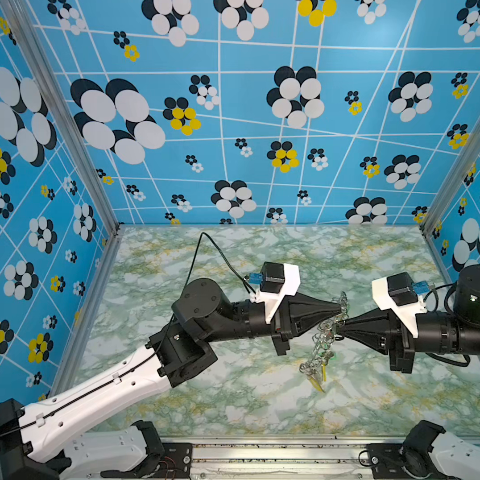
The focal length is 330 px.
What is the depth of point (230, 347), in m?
0.93
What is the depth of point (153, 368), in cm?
45.5
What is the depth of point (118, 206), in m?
1.20
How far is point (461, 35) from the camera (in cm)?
78.7
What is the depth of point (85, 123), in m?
0.95
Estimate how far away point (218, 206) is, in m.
1.20
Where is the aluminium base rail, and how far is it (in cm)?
(230, 475), 73.3 cm
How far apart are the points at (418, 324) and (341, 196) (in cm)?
78.3
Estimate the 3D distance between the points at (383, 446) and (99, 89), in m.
1.15
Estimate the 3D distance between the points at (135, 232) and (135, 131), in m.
0.38
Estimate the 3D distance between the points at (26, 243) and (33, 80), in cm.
40.9
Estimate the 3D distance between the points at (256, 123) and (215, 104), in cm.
12.7
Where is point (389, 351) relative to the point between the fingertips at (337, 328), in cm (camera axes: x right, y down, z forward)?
7.1, 3.1, -1.8
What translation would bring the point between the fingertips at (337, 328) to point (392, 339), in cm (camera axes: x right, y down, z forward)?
6.3, 0.5, -4.9
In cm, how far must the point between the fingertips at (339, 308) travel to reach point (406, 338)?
9.5
